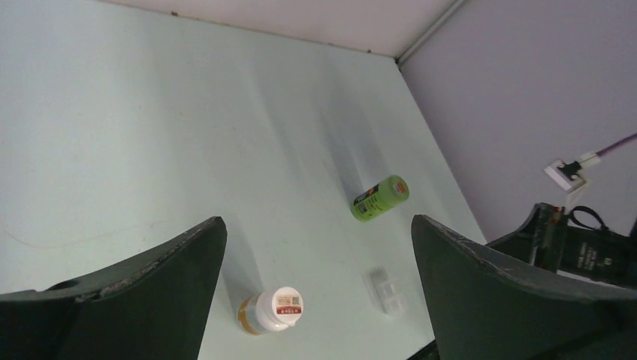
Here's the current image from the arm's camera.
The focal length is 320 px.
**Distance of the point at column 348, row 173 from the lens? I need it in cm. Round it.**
around 65 centimeters

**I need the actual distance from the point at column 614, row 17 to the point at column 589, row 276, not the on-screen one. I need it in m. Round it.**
around 0.60 meters

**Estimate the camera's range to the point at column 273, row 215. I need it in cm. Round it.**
around 52 centimeters

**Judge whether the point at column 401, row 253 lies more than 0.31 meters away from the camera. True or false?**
true

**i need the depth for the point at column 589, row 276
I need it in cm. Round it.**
around 35 centimeters

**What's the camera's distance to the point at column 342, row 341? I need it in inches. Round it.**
around 19 inches

